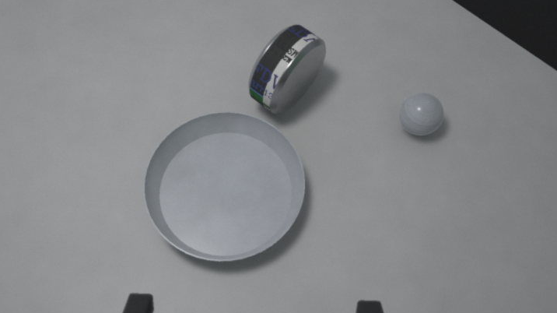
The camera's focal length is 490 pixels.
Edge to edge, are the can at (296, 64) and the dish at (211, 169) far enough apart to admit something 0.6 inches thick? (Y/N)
N
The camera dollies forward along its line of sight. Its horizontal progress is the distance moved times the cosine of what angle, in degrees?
~64°
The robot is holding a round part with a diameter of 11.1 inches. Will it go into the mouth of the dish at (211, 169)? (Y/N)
N
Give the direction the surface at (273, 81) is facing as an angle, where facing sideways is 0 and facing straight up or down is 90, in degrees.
~37°
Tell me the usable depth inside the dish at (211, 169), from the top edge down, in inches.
~0.9 inches
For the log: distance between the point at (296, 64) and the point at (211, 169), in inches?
~5.1 inches
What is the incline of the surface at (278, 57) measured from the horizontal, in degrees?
~25°
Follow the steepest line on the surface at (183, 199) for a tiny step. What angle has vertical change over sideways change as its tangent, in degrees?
~0°
